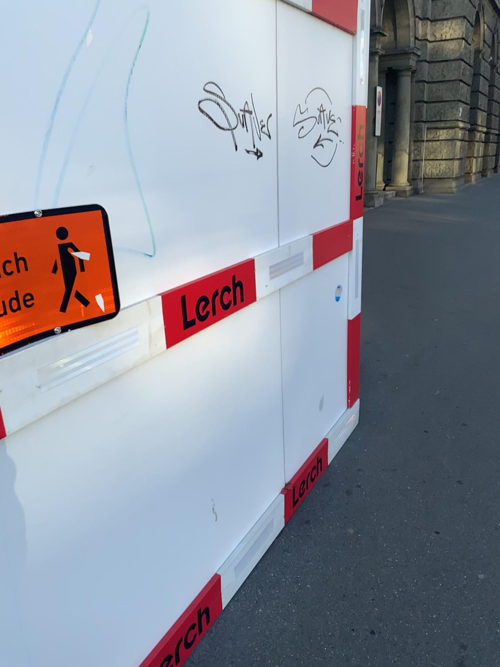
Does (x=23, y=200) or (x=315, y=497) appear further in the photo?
(x=315, y=497)

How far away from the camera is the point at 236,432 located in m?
1.91

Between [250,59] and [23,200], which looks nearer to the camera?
[23,200]

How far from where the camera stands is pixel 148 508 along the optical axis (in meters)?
1.50

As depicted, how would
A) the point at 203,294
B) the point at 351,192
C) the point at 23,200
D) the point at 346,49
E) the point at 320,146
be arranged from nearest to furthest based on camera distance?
the point at 23,200 < the point at 203,294 < the point at 320,146 < the point at 346,49 < the point at 351,192

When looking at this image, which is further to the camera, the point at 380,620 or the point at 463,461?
the point at 463,461

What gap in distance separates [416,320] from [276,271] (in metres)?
2.92

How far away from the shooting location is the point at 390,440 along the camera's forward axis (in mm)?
2861

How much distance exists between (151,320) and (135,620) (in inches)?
31.9

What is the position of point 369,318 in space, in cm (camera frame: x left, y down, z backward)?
(-102, -7, -470)

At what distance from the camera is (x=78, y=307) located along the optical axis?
115 cm

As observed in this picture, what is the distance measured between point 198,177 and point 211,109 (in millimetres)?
197

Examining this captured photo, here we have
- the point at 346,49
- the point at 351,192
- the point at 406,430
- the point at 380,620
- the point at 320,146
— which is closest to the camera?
the point at 380,620

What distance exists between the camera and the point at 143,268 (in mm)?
1337

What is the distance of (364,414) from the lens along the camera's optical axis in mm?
3148

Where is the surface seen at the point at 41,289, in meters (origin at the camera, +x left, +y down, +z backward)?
(0.40, -0.07, -1.08)

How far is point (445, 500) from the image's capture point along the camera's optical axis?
7.79 feet

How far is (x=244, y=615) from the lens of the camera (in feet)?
6.03

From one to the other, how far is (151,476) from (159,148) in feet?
2.80

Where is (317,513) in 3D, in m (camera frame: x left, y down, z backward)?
(-0.29, 0.78, -2.32)

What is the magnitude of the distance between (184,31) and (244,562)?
5.63ft

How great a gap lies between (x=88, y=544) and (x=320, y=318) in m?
1.44

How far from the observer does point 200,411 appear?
1685 mm
